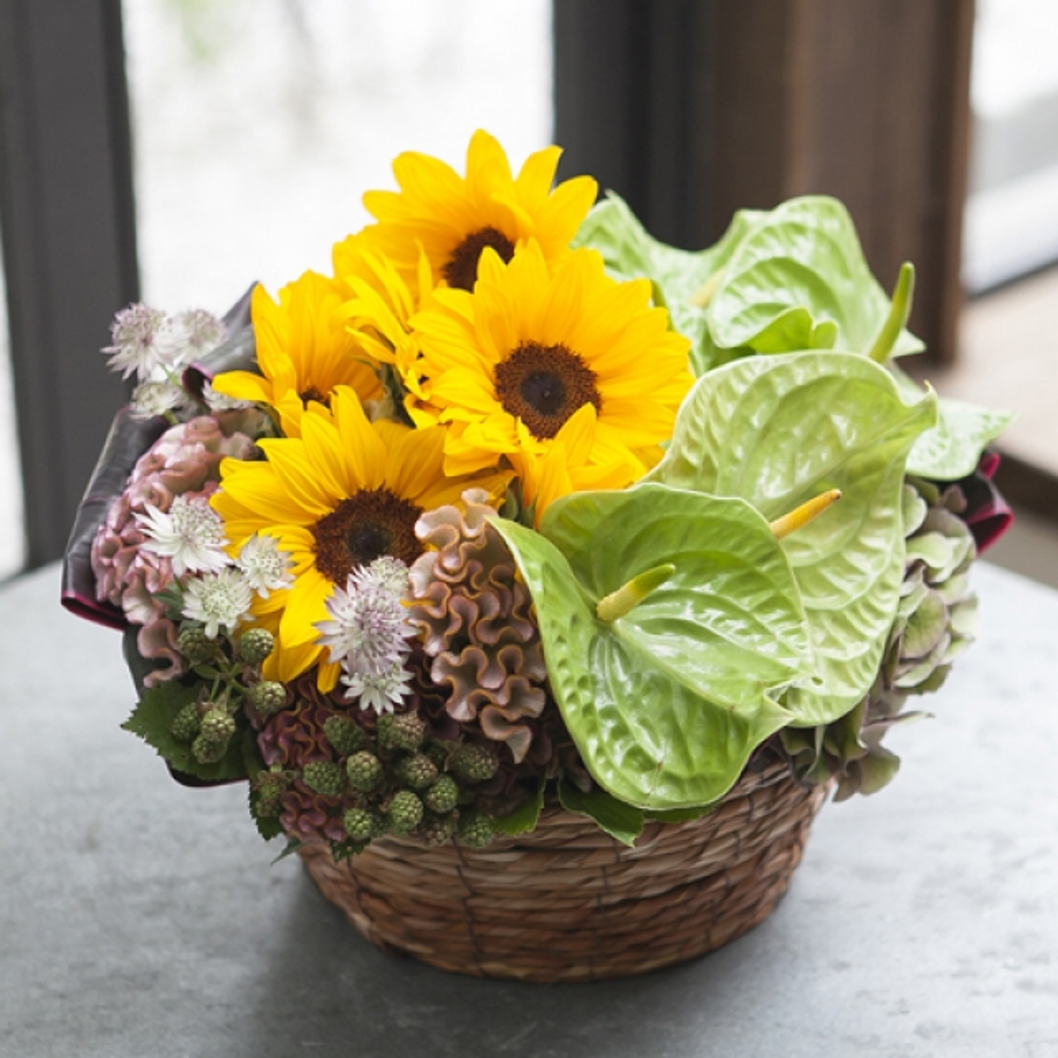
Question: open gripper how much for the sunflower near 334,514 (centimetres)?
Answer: 10.2 cm

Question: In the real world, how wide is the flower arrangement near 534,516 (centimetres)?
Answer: 33.5 cm

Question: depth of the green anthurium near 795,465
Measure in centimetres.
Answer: 86.6 cm

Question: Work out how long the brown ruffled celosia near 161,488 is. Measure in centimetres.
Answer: 10.1 cm

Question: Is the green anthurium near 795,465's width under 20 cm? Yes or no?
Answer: yes

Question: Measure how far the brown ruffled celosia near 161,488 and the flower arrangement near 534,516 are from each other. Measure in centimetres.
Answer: 13.8 cm

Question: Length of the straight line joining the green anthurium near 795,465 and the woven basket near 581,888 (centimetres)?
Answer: 17.7 cm

